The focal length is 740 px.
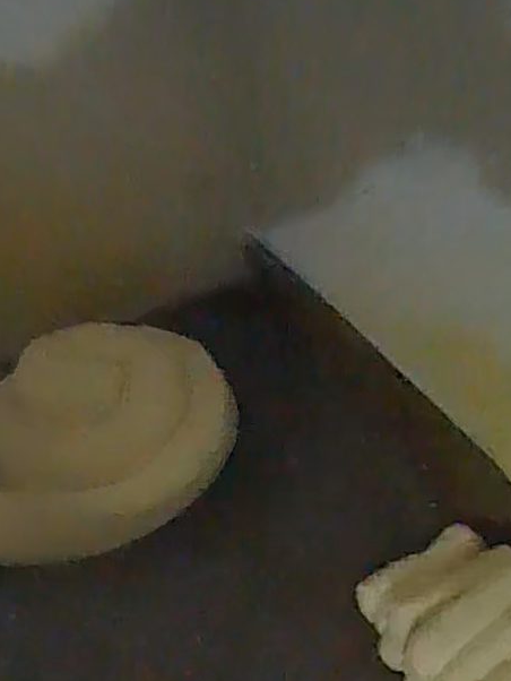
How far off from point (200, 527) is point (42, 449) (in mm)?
166

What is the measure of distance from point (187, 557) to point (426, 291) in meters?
0.345

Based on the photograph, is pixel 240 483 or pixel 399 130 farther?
pixel 240 483

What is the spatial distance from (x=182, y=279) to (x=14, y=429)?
217 mm

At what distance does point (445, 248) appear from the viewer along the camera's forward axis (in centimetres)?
67.5

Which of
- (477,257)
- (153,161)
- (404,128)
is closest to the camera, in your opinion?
(404,128)

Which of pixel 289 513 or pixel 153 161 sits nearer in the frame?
pixel 153 161

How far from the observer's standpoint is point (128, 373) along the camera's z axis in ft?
2.291

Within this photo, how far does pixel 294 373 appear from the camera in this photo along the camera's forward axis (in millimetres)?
724

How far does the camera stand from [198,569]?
681mm

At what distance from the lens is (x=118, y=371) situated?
0.701 m

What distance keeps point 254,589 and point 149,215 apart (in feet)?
1.177

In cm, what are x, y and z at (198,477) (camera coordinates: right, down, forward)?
(-5.4, 13.1, 69.5)

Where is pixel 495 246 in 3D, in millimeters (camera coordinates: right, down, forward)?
(209, -79, 672)

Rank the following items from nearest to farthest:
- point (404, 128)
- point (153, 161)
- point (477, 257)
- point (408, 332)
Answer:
1. point (404, 128)
2. point (153, 161)
3. point (477, 257)
4. point (408, 332)

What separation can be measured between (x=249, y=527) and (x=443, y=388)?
28.5 centimetres

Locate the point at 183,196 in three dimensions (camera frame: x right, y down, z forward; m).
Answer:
(-0.062, -0.120, 0.658)

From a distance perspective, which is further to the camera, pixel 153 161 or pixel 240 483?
pixel 240 483

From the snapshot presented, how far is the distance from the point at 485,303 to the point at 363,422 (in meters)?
0.167

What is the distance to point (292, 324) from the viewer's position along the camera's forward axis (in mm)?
723

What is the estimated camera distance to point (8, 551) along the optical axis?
66.5cm

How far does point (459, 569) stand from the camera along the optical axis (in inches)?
22.45

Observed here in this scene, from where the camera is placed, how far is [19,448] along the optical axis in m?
0.688
